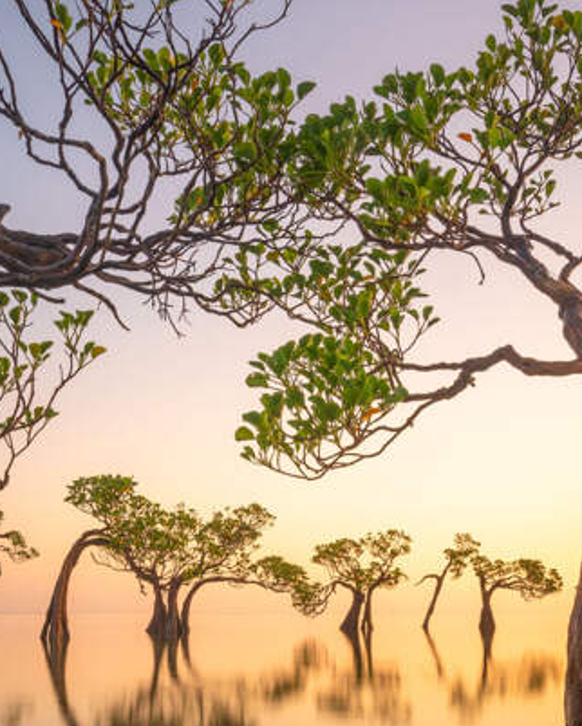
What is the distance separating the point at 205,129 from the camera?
368 inches

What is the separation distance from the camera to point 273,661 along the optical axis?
1177 inches

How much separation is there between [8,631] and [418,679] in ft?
192

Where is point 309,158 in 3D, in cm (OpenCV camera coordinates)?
(21, -253, 1023)

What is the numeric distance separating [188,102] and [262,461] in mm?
4310

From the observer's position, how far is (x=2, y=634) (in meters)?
58.2

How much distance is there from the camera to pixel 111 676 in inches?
868

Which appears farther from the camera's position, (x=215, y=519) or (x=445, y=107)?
(x=215, y=519)

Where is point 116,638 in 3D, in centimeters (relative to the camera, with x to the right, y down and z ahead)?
(-1258, 1987, 5381)

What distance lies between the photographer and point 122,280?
10.1 metres

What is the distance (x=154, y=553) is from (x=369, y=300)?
3091cm

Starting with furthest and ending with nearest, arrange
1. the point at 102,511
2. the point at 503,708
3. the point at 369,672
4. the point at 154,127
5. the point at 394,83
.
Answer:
the point at 102,511
the point at 369,672
the point at 503,708
the point at 394,83
the point at 154,127

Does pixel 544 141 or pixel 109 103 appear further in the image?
pixel 544 141

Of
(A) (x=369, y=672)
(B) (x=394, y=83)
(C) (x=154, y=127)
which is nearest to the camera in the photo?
(C) (x=154, y=127)

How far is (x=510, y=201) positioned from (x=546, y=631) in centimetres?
7553

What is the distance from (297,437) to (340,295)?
8.50 feet

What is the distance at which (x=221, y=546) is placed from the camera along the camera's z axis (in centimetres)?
4082

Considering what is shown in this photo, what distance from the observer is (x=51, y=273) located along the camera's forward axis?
30.7ft

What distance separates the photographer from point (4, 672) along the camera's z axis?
22806mm

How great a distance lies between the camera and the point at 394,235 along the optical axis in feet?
36.0

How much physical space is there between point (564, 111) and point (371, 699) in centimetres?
1248

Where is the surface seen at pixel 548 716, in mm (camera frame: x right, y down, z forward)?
(4825, 6648, 14312)

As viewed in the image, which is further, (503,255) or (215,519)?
(215,519)
